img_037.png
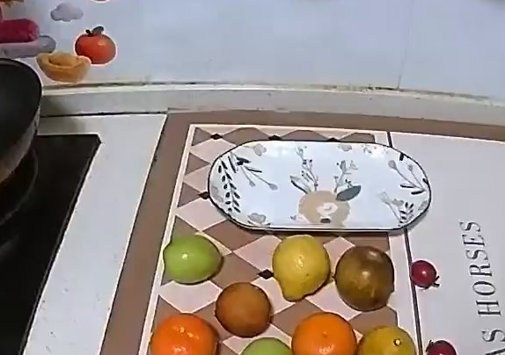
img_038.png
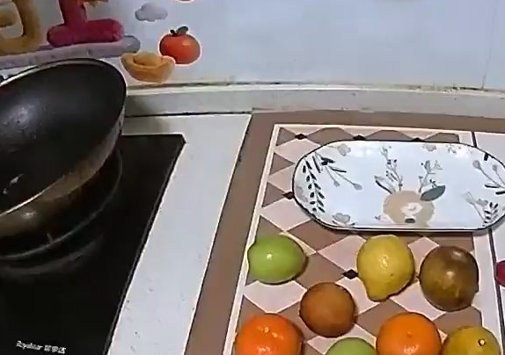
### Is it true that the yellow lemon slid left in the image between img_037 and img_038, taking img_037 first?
no

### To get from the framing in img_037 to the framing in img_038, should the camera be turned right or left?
left

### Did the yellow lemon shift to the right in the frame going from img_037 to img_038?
yes

